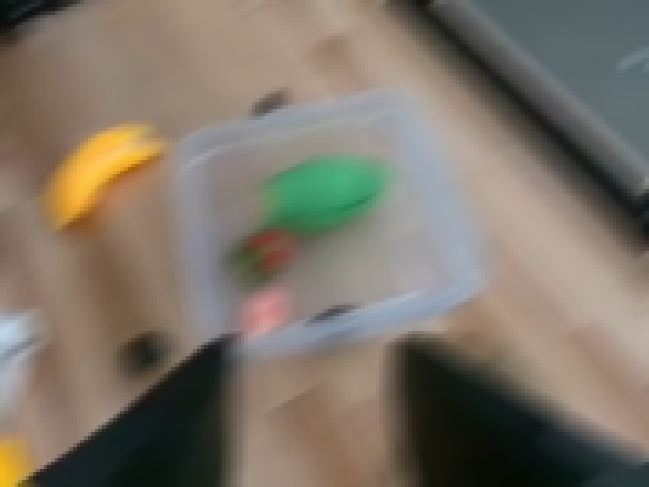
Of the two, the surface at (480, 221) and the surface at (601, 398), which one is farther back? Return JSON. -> {"result": "surface at (480, 221)"}
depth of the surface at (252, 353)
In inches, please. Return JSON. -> {"result_in": 16.3}
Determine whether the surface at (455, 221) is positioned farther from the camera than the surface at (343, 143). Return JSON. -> {"result": false}
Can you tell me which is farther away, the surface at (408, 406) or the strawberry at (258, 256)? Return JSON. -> {"result": "strawberry at (258, 256)"}
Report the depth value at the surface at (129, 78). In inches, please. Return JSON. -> {"result_in": 21.9}
